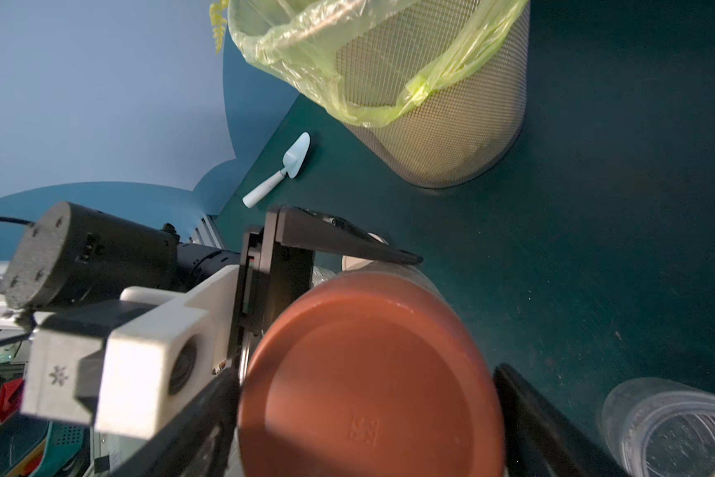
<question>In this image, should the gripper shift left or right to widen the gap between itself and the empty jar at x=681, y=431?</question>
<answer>left</answer>
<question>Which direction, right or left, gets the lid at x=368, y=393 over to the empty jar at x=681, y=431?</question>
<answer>right</answer>
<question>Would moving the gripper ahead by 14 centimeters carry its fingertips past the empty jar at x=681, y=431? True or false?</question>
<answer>True.</answer>
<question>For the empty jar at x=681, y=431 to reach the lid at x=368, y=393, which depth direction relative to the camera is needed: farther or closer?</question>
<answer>closer</answer>
